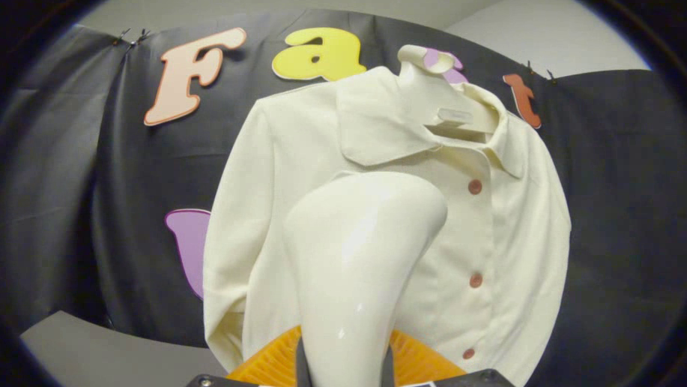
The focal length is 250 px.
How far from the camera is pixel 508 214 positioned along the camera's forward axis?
0.700ft

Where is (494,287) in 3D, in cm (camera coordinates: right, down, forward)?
(15.0, 10.2, 19.3)

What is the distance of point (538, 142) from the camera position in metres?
0.263

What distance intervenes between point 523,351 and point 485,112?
354 mm

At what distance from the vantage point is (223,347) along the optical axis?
0.153 m

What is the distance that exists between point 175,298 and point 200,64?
2.217 feet

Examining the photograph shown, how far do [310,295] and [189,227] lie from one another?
0.486 m

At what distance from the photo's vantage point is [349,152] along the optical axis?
186mm

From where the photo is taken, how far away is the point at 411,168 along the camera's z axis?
0.196 m

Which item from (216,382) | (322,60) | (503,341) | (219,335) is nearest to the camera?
(216,382)

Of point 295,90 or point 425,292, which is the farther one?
point 295,90

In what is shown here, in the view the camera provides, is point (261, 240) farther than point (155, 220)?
No

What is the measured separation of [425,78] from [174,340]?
2.708 feet

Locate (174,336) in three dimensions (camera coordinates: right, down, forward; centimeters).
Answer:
(-45.9, 41.4, 42.7)

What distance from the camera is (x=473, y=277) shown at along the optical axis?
0.188m

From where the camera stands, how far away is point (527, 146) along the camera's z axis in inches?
9.89

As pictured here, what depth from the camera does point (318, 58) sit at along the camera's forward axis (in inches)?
21.50

